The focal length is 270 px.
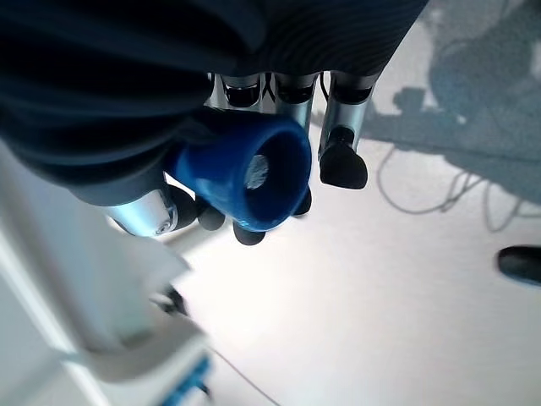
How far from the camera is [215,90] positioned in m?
0.17

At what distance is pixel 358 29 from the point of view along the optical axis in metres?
0.07

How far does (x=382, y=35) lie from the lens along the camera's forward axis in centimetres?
7.5

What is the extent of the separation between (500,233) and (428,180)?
0.512 feet

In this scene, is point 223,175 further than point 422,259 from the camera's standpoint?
No

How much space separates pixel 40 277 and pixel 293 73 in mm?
180

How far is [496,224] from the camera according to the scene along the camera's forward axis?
0.49 metres

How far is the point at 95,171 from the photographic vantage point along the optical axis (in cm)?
6.4

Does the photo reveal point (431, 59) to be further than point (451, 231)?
No

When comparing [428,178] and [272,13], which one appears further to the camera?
[428,178]

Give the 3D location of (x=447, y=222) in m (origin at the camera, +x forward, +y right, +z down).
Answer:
(0.528, 0.377, 0.015)

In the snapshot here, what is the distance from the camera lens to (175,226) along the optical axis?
10.7cm

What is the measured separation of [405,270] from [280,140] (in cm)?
63.2

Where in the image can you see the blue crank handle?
[253,173]

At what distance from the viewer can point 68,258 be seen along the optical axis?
0.17 metres

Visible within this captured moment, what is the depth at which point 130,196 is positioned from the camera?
0.08m

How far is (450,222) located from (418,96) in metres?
0.25

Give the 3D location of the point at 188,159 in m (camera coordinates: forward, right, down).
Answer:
(0.085, -0.022, -0.018)
